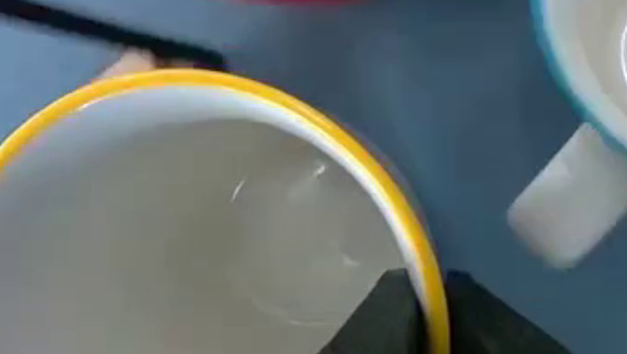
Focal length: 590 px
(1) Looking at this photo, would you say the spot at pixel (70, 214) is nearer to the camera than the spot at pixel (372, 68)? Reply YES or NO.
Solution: YES.
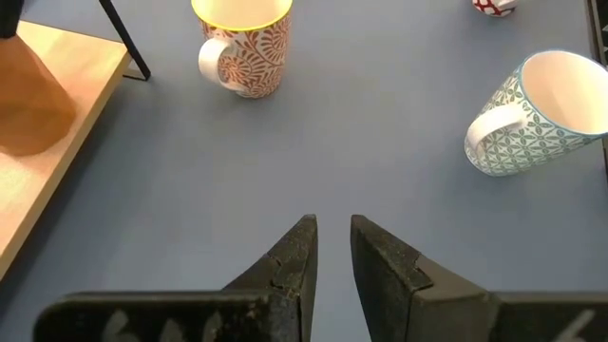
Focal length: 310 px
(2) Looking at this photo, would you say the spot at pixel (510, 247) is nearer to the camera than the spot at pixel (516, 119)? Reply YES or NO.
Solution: NO.
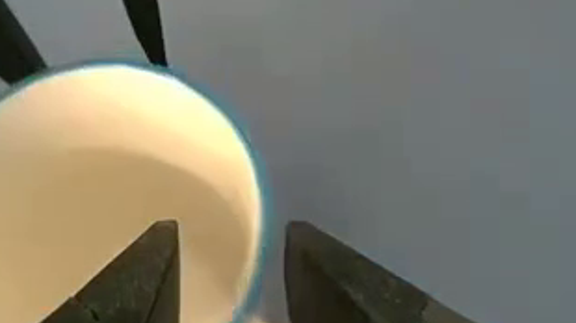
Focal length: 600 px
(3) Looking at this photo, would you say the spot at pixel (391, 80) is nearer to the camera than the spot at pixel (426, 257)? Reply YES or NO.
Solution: NO.
